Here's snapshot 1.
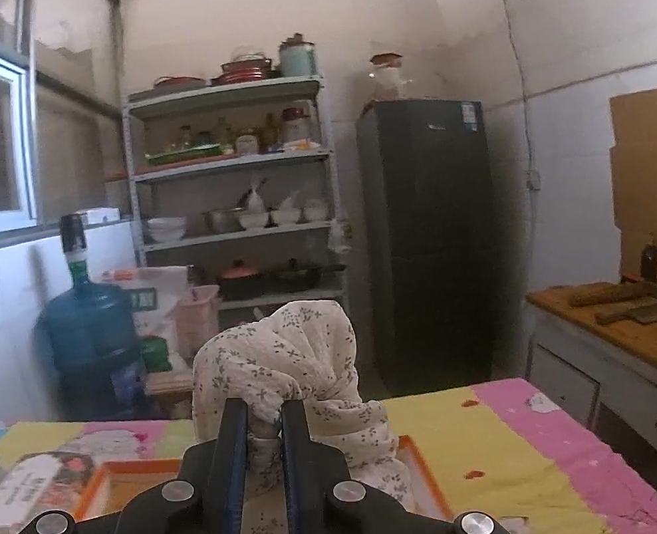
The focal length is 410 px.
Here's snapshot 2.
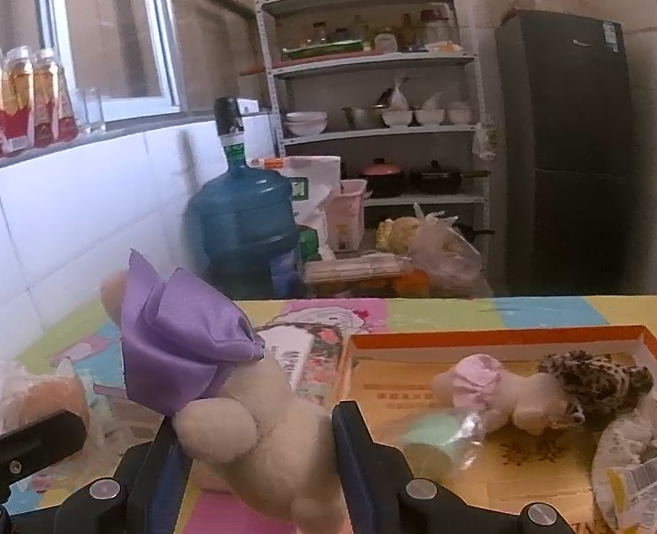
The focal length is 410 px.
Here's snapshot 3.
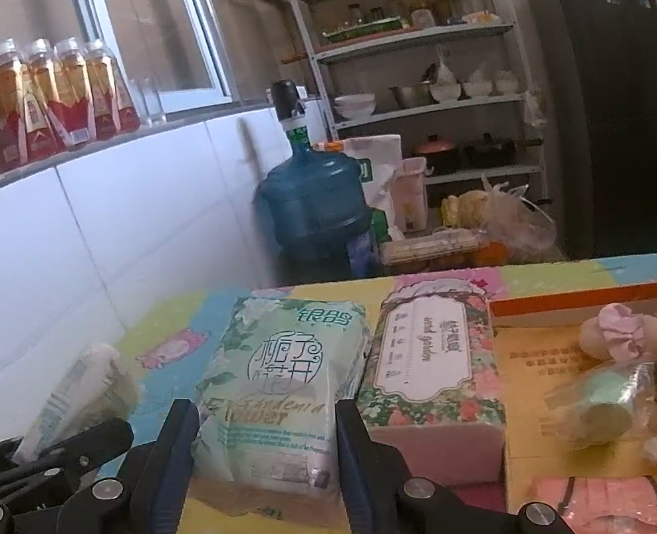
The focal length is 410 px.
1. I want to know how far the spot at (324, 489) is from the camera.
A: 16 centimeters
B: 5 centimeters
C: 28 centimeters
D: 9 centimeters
D: 9 centimeters
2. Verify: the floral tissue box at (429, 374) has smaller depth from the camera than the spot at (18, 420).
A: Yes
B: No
A: Yes
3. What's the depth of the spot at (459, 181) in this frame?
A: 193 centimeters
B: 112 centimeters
A: 193 centimeters
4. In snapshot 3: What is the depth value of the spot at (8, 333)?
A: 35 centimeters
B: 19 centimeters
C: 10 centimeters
A: 35 centimeters
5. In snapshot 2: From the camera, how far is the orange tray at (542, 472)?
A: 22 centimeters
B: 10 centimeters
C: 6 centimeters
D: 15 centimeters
A: 22 centimeters
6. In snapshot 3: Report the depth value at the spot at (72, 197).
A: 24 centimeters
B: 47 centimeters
B: 47 centimeters
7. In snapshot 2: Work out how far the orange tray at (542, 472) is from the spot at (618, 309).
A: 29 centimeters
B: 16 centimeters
A: 29 centimeters
